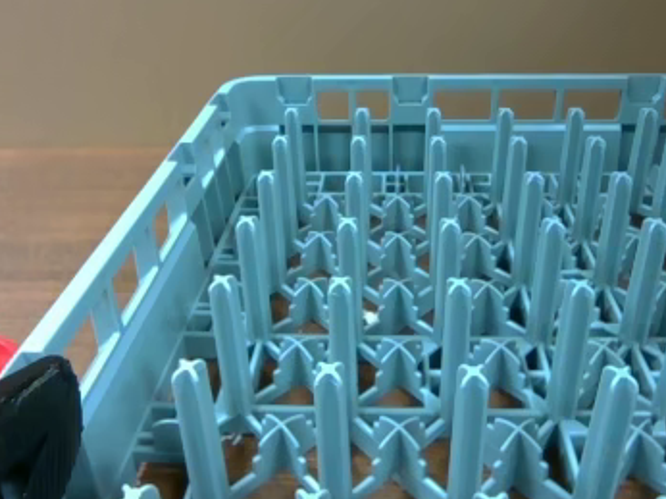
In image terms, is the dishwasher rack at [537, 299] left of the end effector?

No.

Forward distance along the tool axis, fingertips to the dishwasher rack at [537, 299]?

~216 millimeters.

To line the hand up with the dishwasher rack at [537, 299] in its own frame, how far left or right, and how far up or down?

Right 89 millimeters, down 146 millimeters.

